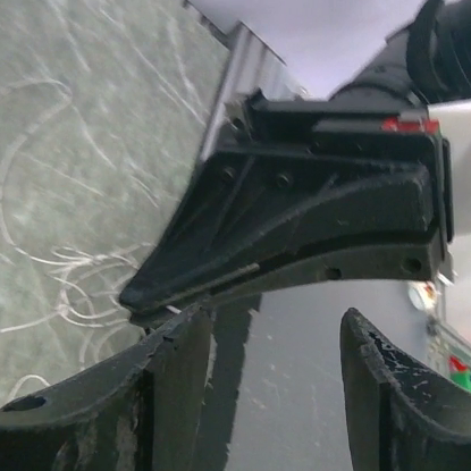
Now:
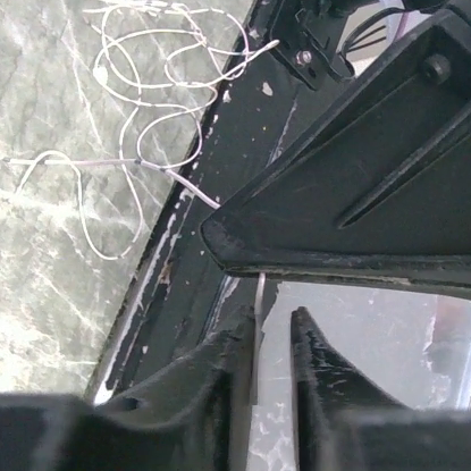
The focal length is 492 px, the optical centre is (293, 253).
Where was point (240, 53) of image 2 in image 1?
hidden
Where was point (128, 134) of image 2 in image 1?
[88, 349]
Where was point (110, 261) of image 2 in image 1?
hidden
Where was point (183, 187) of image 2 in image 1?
hidden
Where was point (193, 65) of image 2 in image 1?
hidden
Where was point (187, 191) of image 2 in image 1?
hidden
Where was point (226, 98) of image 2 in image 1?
hidden
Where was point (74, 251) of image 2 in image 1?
hidden
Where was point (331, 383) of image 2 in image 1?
on the gripper
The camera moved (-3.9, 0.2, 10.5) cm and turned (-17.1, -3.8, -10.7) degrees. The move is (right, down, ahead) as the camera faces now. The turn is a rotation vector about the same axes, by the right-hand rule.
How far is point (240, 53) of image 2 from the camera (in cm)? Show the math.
In image 1: hidden, so can't triangulate
Depth by eye ~ 36.5 cm
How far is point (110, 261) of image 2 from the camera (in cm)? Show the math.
In image 1: hidden, so can't triangulate
Depth by eye ~ 30.8 cm
